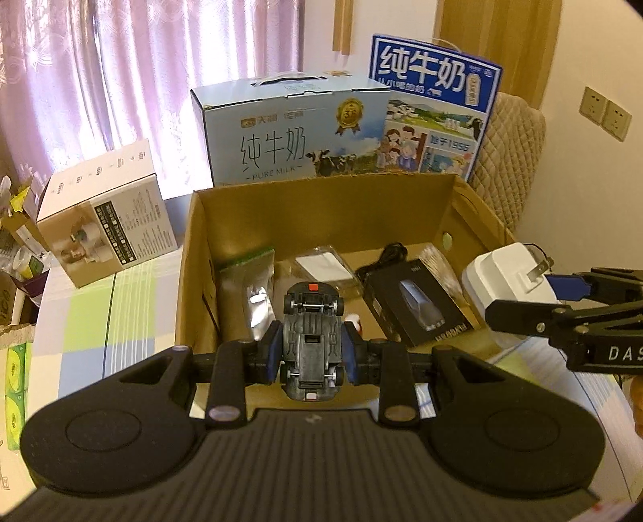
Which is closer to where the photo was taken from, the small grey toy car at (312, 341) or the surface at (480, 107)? small grey toy car at (312, 341)
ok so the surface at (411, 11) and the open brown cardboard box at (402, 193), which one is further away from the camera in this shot surface at (411, 11)
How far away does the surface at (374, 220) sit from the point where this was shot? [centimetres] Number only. 38.1
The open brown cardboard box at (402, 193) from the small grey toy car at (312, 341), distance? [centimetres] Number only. 27.3
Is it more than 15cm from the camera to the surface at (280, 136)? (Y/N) Y.
